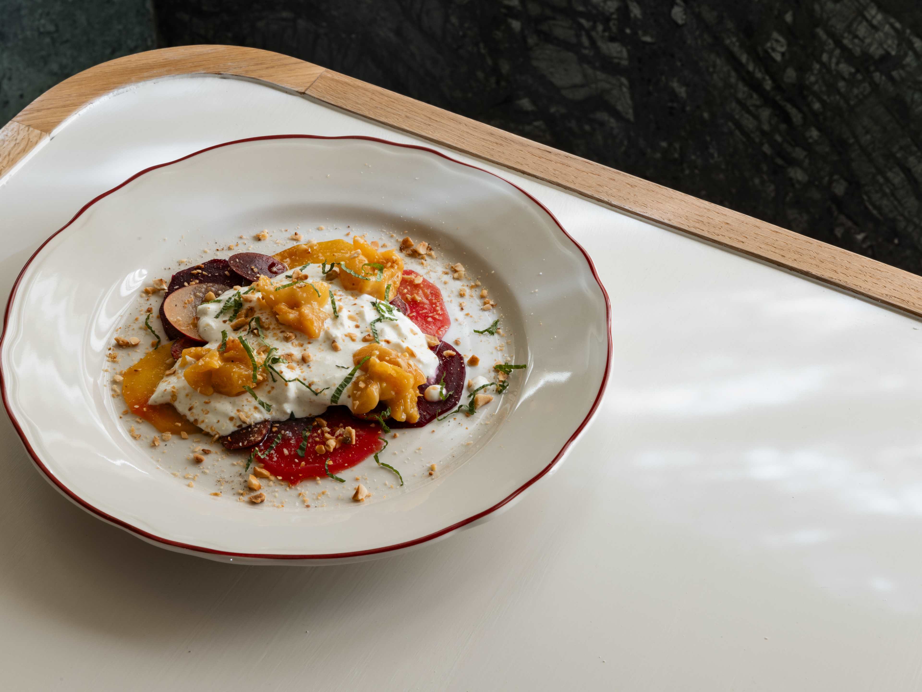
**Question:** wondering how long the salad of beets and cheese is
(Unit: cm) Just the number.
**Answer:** 16.4

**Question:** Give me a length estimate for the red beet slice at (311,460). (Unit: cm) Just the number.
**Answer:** 5.3

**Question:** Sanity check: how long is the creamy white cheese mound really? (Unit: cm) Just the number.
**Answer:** 11.8

